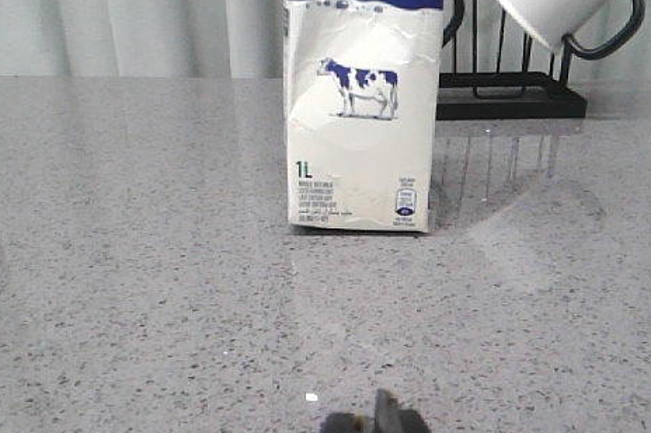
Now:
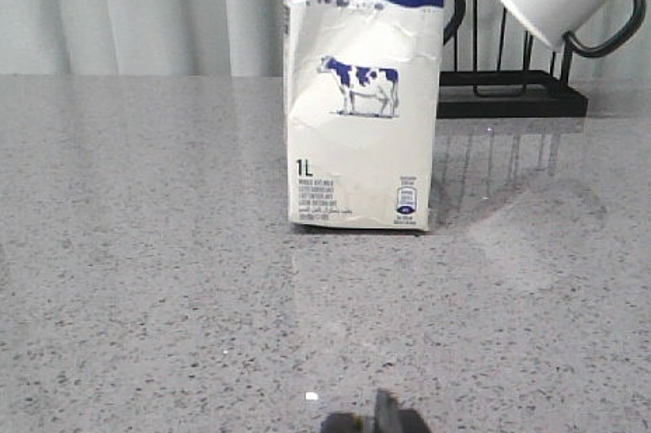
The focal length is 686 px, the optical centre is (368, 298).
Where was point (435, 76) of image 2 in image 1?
[434, 78]
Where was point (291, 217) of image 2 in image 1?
[290, 219]
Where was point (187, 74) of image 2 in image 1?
[187, 76]
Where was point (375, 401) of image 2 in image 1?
[374, 402]
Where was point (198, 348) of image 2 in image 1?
[198, 349]
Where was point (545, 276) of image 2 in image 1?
[543, 277]
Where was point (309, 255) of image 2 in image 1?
[309, 257]
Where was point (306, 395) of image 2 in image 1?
[306, 396]
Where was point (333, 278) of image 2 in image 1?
[332, 279]
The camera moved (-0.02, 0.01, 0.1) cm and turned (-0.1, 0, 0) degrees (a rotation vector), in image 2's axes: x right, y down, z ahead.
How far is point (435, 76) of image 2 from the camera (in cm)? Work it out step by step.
Match in image 1: (434, 78)
Lens distortion: small
Without the rotation = (434, 78) rotated by (0.1, 0, 0) degrees = (434, 77)
Disparity in x = 434 - 435 = -1 px, too small to triangulate
Depth ~ 32.2 cm
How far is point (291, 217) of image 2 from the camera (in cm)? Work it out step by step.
Match in image 1: (290, 219)
Lens distortion: small
Without the rotation = (290, 219) rotated by (0.1, 0, 0) degrees = (290, 218)
Disparity in x = 290 - 291 = -1 px, too small to triangulate
Depth ~ 35.8 cm
